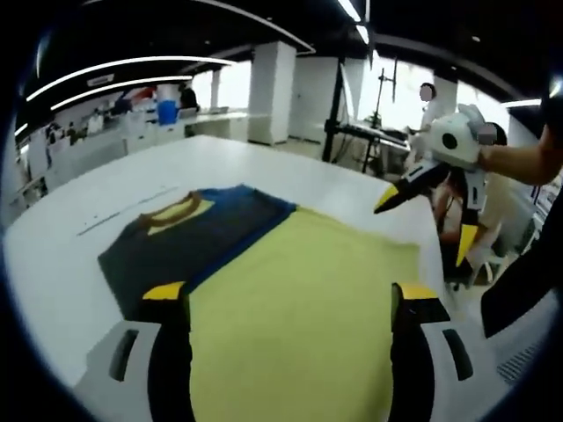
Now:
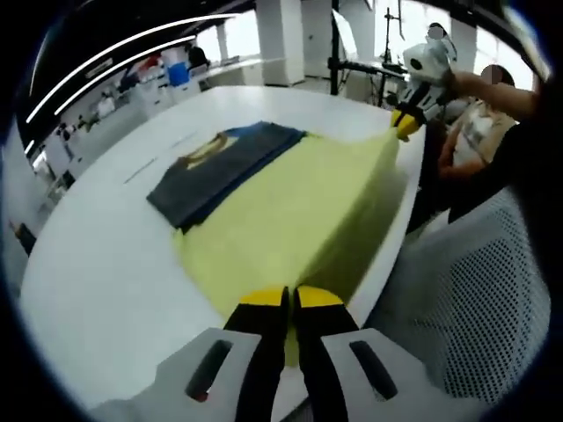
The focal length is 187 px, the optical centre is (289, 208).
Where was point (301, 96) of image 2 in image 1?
[291, 160]
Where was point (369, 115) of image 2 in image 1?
[371, 191]
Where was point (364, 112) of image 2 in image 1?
[366, 187]
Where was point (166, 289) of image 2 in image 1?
out of view
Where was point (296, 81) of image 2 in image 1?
[279, 140]
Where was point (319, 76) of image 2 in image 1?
[301, 137]
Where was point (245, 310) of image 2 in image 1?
on the gripper
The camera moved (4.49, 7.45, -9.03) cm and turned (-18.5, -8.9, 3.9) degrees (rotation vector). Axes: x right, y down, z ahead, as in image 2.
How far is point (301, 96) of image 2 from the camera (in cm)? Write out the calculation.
Match in image 1: (291, 160)
Lens distortion: too large to triangulate
Estimated depth ≈ 60.6 cm
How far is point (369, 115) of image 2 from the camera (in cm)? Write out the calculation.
Match in image 1: (371, 191)
Lens distortion: too large to triangulate
Estimated depth ≈ 48.0 cm
